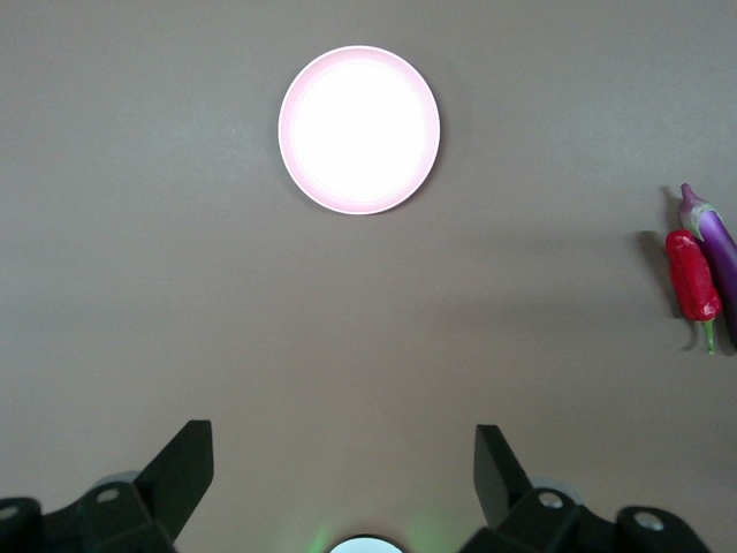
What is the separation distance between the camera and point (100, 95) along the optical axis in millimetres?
578

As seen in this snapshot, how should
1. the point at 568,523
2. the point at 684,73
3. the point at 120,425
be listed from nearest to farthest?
the point at 568,523, the point at 684,73, the point at 120,425

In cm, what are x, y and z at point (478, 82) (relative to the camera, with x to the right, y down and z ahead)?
(13.1, -24.5, 54.8)

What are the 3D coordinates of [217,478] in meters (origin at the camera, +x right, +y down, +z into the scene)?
(-0.242, 0.307, 0.691)

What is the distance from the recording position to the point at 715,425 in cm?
62.6

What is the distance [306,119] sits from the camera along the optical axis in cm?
56.0

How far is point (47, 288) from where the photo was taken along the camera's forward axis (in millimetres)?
639

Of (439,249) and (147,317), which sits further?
(147,317)

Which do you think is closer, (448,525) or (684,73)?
(684,73)

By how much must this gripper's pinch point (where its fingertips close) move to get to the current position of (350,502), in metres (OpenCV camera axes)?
(-0.023, 0.280, 0.522)

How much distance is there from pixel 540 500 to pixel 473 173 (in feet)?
1.679

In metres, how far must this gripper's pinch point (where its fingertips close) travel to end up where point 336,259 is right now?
0.453

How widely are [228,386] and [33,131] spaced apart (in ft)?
1.424

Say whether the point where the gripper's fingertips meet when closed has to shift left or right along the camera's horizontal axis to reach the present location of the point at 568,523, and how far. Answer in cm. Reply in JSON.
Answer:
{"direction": "right", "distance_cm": 5.3}

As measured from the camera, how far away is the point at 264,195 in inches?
23.35

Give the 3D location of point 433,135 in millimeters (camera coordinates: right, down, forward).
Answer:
(76, -180, 548)

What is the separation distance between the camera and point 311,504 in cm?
69.1

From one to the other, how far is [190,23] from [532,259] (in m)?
0.530

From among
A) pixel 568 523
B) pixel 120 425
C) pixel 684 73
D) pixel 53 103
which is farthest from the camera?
pixel 120 425

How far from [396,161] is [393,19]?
169 millimetres

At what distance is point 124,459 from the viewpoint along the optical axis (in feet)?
2.274

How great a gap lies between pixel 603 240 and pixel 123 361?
0.697m

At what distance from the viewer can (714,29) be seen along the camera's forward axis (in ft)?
1.713

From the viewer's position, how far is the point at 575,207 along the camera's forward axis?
1.883 ft

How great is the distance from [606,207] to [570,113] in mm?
128

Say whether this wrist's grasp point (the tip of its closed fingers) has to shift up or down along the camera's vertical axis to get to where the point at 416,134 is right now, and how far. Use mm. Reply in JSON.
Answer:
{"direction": "up", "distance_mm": 246}

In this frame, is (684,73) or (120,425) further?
(120,425)
